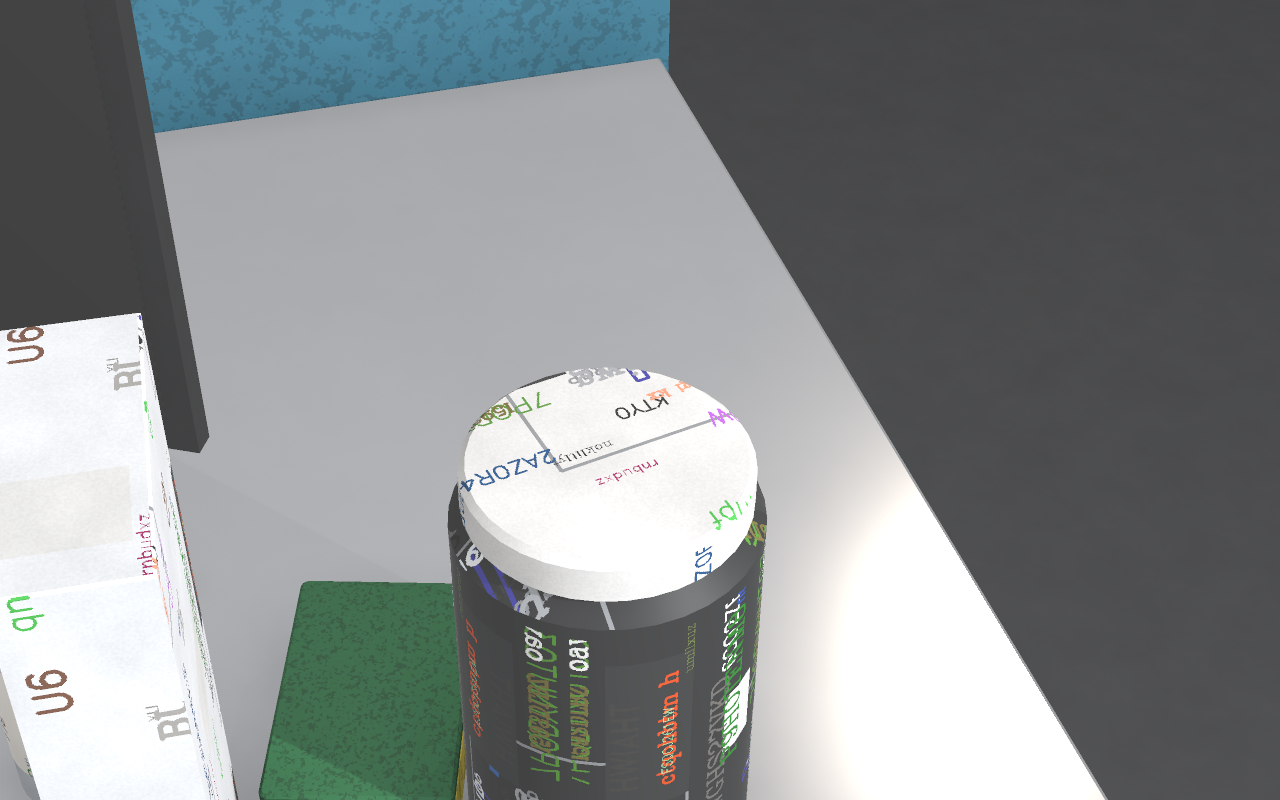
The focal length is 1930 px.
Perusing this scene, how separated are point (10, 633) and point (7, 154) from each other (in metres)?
0.173

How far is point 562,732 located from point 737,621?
5.7 cm

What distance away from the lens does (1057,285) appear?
7.703 ft

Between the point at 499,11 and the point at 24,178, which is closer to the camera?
the point at 24,178

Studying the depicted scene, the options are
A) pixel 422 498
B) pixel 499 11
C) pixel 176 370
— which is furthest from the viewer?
pixel 499 11

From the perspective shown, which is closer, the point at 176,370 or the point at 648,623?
the point at 648,623

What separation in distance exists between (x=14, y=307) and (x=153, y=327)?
0.144 feet

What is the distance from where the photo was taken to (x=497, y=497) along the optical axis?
19.86 inches

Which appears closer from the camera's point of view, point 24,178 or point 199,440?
point 24,178

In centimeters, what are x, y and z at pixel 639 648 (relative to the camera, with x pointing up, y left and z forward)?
(-6.5, 0.0, 50.2)

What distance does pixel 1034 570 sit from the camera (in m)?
1.978

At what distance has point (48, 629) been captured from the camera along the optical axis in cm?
41.9

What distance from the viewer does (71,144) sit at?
1.734 feet

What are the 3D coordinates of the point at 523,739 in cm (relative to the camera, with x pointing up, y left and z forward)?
(-9.4, 3.2, 53.4)

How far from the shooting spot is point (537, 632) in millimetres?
502

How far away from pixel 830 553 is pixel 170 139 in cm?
40.0

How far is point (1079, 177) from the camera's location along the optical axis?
99.49 inches

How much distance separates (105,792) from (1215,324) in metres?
2.015

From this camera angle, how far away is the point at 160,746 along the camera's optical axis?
0.451m

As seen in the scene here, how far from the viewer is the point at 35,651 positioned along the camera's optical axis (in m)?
0.422

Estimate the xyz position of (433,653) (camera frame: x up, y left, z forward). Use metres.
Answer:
(-0.083, 0.068, 0.632)

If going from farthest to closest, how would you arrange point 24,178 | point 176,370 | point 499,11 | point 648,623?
point 499,11 > point 176,370 > point 24,178 > point 648,623

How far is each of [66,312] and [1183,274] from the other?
198.7 centimetres
